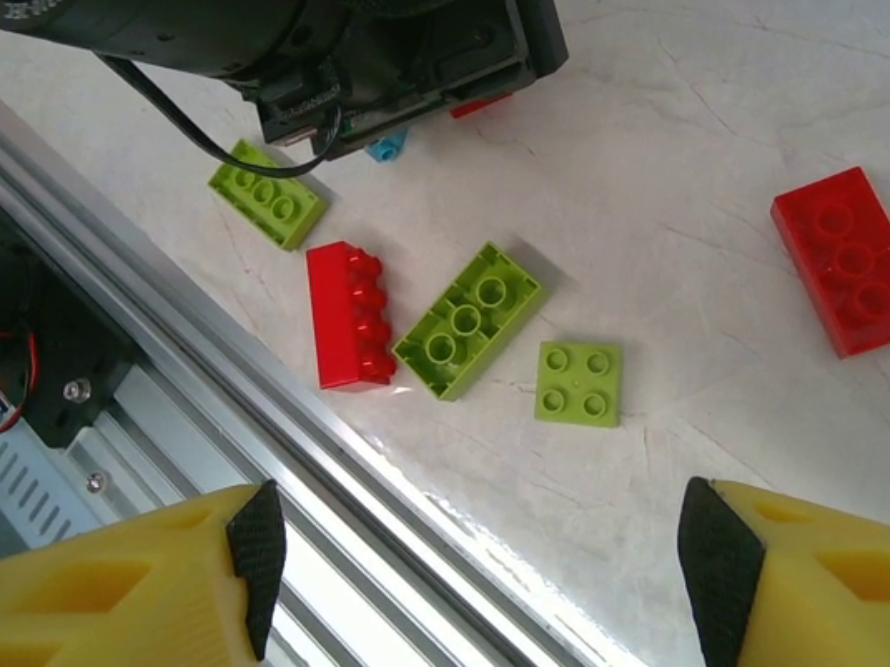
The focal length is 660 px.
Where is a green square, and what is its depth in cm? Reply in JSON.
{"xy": [579, 380], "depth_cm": 25.6}
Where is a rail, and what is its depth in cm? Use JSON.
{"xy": [195, 368], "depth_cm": 33.9}
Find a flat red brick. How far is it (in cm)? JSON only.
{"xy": [857, 261], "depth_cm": 23.4}
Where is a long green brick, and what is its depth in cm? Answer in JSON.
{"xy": [469, 318], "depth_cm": 28.3}
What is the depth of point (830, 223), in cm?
24.0
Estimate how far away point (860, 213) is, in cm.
23.7
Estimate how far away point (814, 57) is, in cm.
27.5
